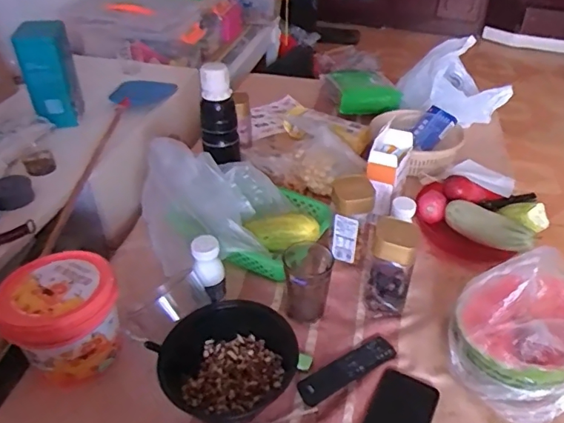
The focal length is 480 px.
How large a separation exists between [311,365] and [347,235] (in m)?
0.22

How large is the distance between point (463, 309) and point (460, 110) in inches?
27.55

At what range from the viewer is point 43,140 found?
0.92 m

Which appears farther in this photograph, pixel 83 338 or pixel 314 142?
pixel 314 142

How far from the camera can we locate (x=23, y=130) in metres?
0.92

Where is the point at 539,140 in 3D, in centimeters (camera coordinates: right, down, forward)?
(103.2, -28.6, 186.6)

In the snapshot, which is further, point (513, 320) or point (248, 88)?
point (248, 88)

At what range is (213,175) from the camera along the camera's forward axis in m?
0.81

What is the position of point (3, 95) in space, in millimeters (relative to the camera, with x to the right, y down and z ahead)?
(-573, -240, 1044)

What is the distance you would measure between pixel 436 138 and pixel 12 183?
82.3cm

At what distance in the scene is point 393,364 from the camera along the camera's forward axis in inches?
26.54

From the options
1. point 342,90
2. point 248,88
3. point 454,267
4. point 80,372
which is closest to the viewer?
point 80,372

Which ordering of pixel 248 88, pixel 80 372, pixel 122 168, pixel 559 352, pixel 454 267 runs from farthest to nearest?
1. pixel 248 88
2. pixel 122 168
3. pixel 454 267
4. pixel 80 372
5. pixel 559 352

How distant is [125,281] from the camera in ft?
2.66

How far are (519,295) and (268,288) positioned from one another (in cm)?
38.1

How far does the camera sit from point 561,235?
4.705 feet

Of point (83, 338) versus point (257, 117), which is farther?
point (257, 117)

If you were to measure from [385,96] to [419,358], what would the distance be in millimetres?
738

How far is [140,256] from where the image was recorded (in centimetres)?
85.0

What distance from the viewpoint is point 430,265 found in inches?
31.77

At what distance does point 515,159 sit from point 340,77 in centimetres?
86.9

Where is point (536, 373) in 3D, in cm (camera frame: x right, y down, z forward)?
(28.7, 18.2, 52.9)

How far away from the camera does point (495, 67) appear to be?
2.49 metres
